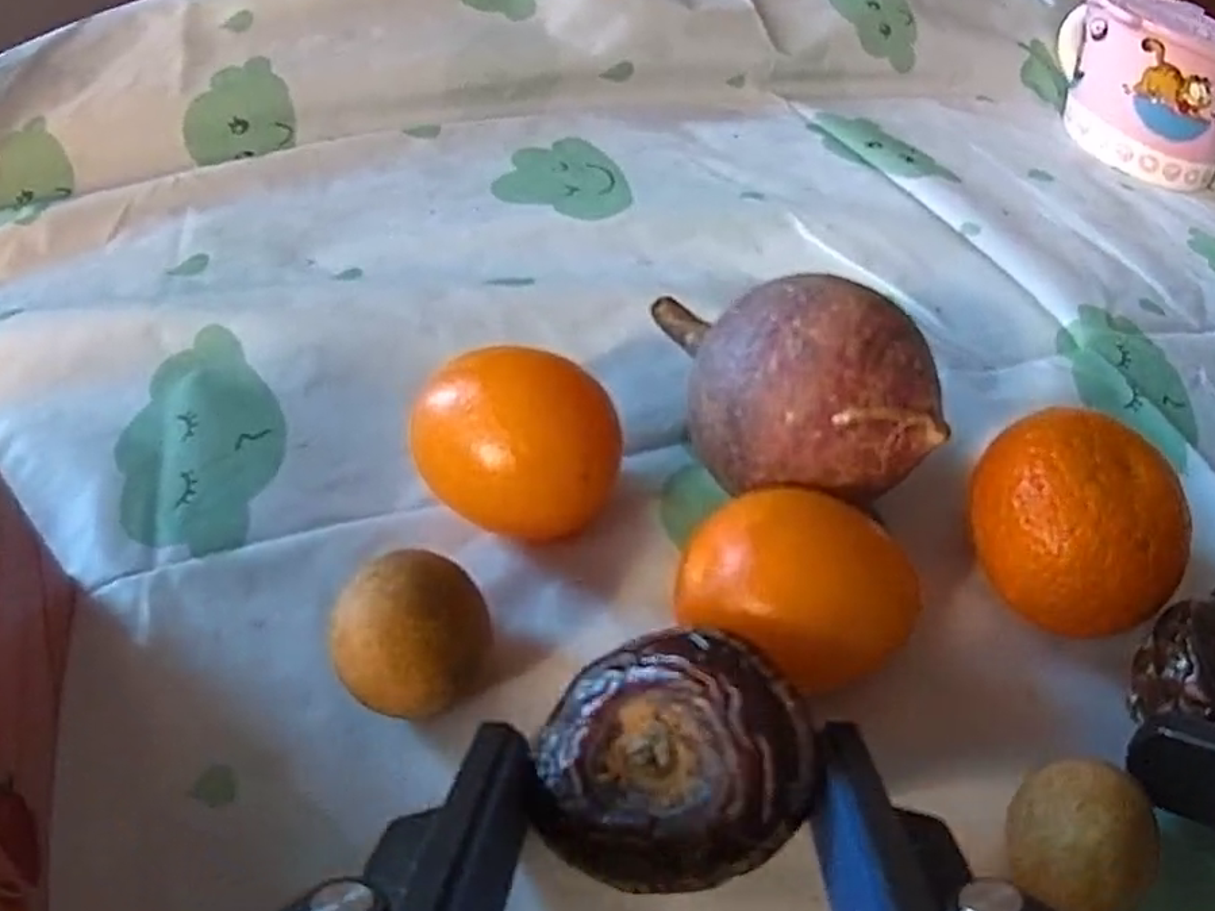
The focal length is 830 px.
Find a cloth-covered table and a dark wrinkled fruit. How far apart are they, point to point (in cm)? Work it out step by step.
Cloth-covered table: at (364, 222), depth ≈ 23.2 cm
Dark wrinkled fruit: at (675, 803), depth ≈ 10.3 cm
Gap across the image ≈ 16.2 cm
Depth gap = 23.2 - 10.3 = 12.9 cm
Total distance = sqrt(gap across the image^2 + depth gap^2) = sqrt(16.2^2 + 12.9^2) = 20.7 cm
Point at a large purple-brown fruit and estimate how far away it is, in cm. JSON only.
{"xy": [812, 404], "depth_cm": 13.1}
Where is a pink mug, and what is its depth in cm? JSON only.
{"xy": [1156, 84], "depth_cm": 28.6}
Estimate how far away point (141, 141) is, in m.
0.237
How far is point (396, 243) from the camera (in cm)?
22.2
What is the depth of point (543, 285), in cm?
20.6
